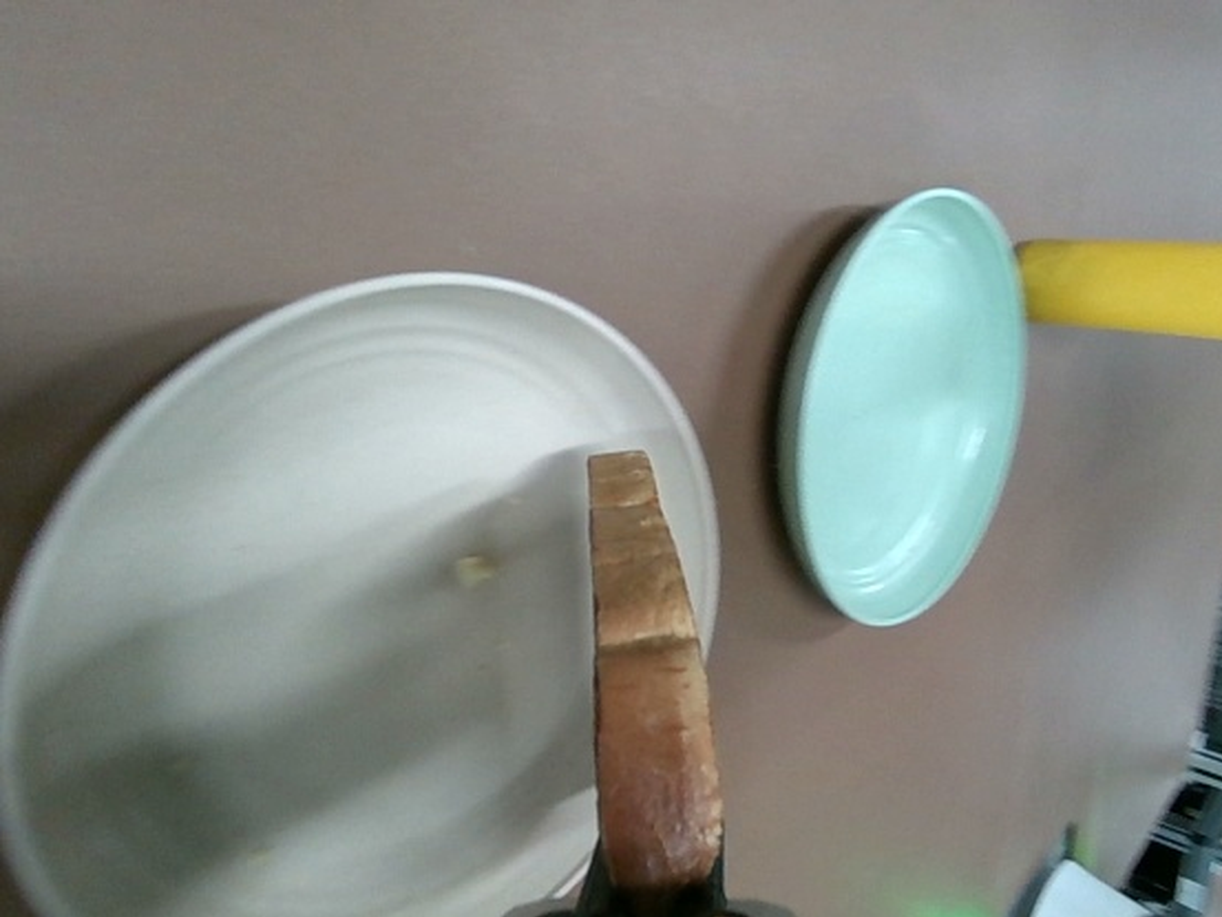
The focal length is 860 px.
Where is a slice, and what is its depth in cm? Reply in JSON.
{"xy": [657, 688], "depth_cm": 13.1}
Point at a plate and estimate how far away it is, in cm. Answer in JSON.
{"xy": [268, 666], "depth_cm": 21.5}
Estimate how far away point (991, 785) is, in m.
0.67
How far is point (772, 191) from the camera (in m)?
0.33
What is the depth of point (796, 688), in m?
0.42
